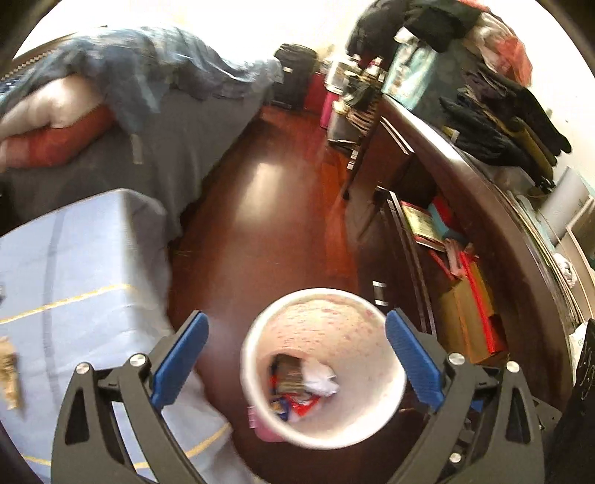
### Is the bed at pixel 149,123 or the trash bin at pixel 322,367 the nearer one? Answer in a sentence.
The bed is nearer the lens.

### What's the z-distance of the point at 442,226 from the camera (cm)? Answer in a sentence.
Its depth is about 61.8 centimeters.

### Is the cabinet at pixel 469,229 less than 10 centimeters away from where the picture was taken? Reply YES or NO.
NO

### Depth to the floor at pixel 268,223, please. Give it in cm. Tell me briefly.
97.1 centimeters, roughly.

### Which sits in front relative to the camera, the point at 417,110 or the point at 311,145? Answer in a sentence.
I'd say the point at 417,110.

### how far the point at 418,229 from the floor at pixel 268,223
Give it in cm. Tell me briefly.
Around 60.7 centimeters, point to point.

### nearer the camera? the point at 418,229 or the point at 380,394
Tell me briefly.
Going with the point at 380,394.

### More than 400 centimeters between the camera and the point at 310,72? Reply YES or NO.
NO

